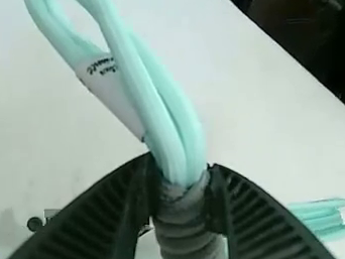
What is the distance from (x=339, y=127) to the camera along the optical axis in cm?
50.4

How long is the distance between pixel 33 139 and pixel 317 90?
12.49 inches

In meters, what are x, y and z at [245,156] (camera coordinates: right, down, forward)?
(0.075, 0.028, 0.463)

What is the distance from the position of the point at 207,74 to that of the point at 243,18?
0.11 metres

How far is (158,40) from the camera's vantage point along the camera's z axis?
0.52m

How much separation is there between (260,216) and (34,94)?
376 mm

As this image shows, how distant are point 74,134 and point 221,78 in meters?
0.18

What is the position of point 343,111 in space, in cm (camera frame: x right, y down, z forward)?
(19.8, -2.1, 51.7)

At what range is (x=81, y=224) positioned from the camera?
0.349 feet

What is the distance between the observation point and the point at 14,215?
388 millimetres

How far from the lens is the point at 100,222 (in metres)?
0.11

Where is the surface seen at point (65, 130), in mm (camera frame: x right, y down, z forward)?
(-101, 1, 436)

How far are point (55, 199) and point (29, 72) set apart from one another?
136 mm

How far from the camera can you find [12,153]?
41.3cm

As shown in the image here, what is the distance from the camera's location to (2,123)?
426 mm

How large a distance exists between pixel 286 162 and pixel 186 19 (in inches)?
8.22

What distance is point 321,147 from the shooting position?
0.49 meters

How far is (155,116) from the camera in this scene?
128 millimetres
